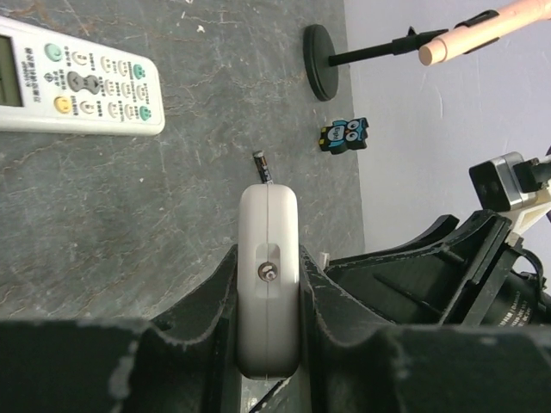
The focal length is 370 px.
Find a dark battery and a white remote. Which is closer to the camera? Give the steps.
Dark battery: pixel (260, 161), depth: about 38.8 cm
White remote: pixel (2, 75), depth: about 15.9 cm
Compare the depths: 15.9 < 38.8
Closer: white remote
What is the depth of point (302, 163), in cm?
50.3
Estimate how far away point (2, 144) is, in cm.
17.5
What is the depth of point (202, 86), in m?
0.32
